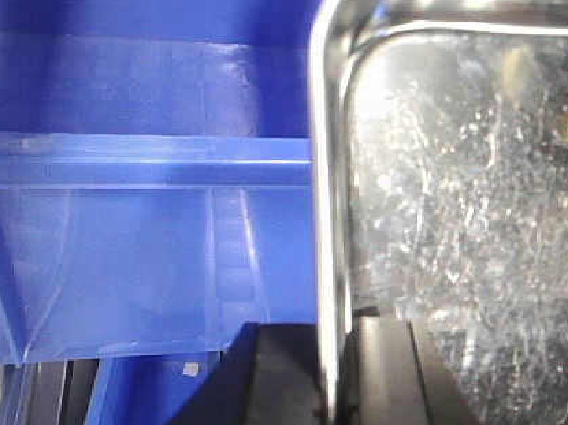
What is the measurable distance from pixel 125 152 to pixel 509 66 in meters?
0.171

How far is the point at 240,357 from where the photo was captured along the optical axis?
4.09 inches

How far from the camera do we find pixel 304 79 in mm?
596

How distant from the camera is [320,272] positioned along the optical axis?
120mm

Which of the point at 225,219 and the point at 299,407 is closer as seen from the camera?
the point at 299,407

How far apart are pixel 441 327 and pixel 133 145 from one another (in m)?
0.171

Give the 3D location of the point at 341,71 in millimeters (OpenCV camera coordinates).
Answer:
(13, -33, 153)

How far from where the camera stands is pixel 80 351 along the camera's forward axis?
384 mm

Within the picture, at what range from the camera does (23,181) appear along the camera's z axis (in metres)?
0.278

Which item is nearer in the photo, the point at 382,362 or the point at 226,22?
the point at 382,362

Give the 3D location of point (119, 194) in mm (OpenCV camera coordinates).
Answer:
(-71, -8, 297)

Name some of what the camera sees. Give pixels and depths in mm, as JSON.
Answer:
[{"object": "blue bin", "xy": [106, 6], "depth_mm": 550}]

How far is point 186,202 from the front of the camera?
11.96 inches

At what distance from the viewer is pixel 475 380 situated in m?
0.159

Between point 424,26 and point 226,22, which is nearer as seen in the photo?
point 424,26

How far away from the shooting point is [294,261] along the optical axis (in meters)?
0.355

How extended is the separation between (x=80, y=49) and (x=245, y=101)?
14.2 centimetres

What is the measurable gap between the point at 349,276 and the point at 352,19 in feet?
0.189
